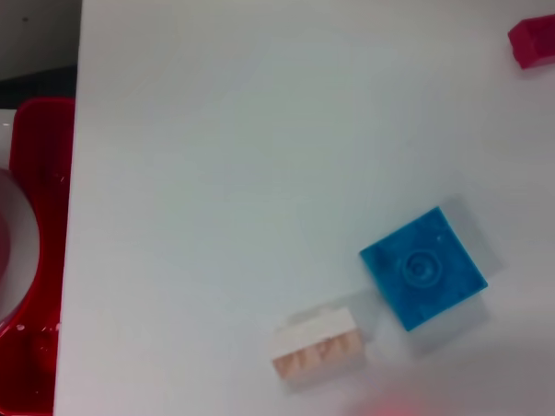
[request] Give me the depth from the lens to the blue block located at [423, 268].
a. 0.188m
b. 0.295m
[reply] a. 0.188m
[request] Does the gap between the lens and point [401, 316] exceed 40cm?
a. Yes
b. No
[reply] b. No
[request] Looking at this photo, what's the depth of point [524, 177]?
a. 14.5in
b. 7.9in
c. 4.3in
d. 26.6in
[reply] b. 7.9in
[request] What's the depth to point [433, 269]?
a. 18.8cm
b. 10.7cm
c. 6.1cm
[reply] a. 18.8cm
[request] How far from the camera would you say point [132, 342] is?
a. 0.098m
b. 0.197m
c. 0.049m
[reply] b. 0.197m
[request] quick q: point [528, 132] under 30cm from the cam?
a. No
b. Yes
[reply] b. Yes
